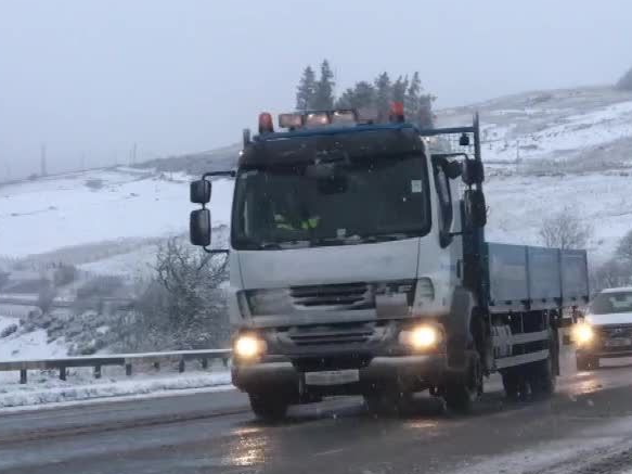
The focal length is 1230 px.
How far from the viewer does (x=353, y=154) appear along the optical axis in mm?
15132

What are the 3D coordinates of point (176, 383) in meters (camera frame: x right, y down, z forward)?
(-3.05, 3.20, 26.86)

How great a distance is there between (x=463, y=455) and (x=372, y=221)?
13.7 ft

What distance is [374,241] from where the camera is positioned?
14655 mm

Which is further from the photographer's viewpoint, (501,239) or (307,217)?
(501,239)

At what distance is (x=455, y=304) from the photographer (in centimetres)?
1518

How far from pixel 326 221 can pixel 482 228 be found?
2.65 metres

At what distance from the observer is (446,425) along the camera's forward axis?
14433mm

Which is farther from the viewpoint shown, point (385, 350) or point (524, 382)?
point (524, 382)

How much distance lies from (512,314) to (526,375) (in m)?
2.19

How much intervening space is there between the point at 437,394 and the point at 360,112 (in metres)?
3.84

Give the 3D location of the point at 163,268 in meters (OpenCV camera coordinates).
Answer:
(-6.98, 1.45, 56.66)

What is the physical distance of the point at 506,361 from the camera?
17.6m

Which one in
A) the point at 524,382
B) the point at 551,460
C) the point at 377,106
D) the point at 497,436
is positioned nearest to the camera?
the point at 551,460

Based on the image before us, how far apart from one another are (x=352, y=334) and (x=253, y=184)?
2291 mm

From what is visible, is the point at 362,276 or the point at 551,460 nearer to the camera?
the point at 551,460

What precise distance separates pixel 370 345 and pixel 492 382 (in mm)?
9801

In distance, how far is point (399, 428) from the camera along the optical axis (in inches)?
557

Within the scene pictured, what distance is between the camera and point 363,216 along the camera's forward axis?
584 inches

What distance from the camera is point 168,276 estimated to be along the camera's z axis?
57230 millimetres

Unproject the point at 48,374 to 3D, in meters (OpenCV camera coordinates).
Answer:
(-6.38, 3.29, 29.50)

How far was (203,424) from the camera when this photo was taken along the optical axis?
15.5m

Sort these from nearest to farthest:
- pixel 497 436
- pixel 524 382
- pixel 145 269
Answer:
pixel 497 436 < pixel 524 382 < pixel 145 269
